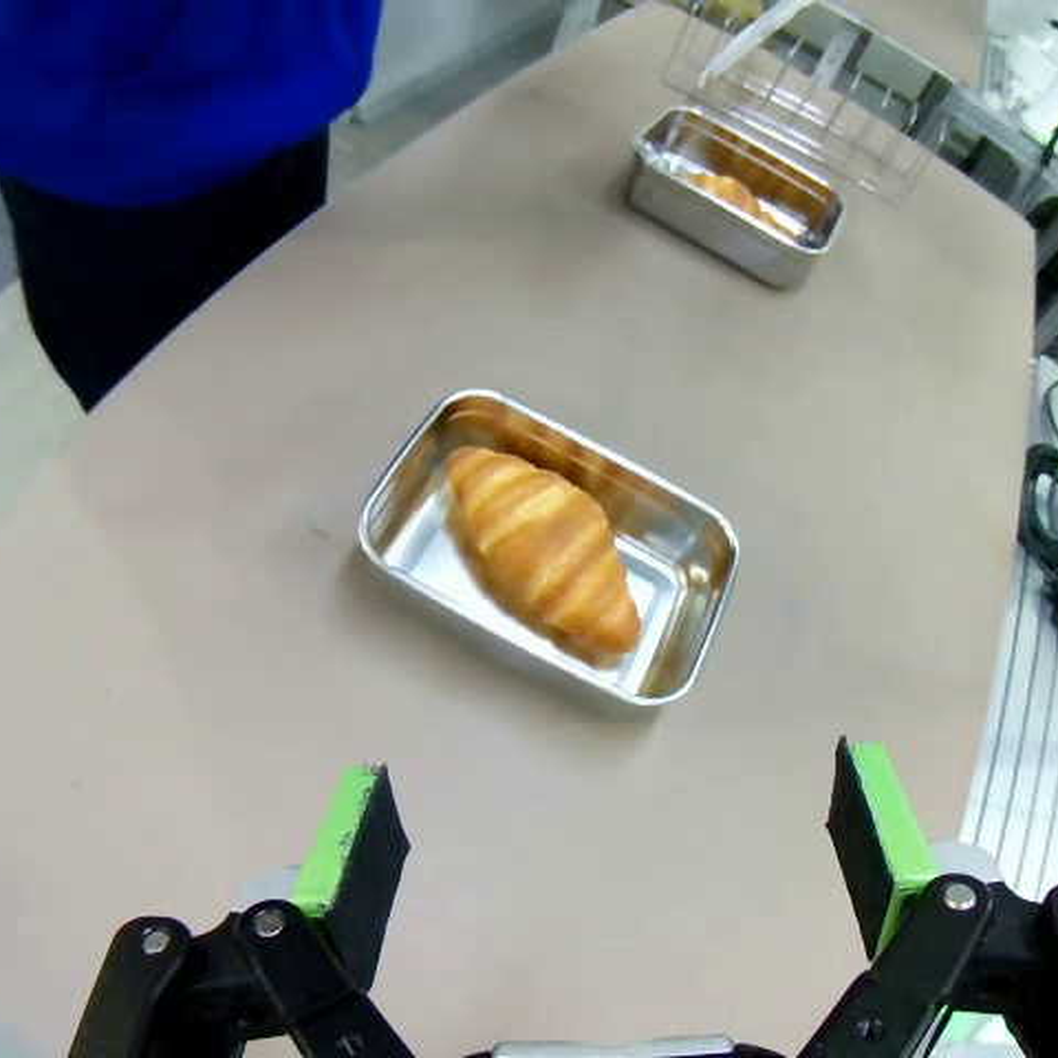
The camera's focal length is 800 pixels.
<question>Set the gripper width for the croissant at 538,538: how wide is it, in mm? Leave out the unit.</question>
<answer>75</answer>
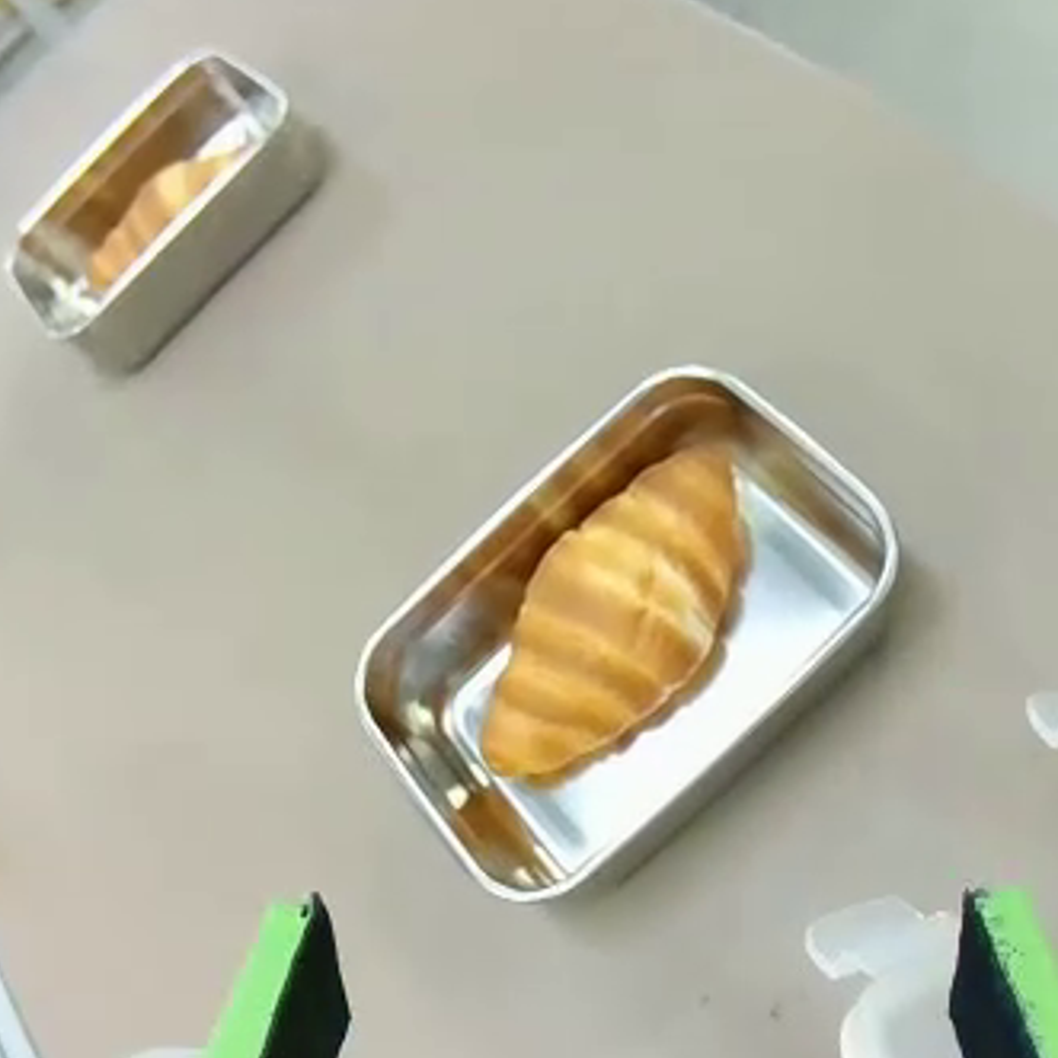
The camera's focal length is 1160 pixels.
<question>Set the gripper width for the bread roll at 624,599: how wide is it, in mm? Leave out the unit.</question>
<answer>68</answer>
